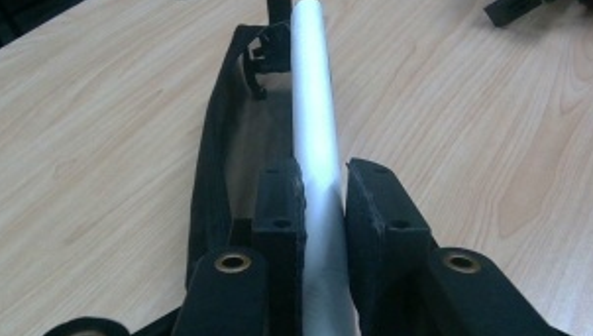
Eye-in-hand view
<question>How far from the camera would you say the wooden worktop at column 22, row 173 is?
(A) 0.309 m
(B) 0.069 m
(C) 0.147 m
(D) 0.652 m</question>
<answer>A</answer>
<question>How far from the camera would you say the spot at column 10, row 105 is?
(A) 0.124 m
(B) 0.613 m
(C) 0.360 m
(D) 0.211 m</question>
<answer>C</answer>
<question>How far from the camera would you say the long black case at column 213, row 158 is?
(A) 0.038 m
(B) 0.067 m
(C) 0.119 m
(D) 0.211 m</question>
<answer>D</answer>
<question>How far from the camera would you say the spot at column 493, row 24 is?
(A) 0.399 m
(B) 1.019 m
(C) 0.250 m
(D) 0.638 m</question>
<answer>A</answer>
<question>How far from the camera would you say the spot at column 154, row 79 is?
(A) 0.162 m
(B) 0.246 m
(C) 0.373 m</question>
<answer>C</answer>
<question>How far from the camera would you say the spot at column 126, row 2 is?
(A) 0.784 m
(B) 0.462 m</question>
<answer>B</answer>
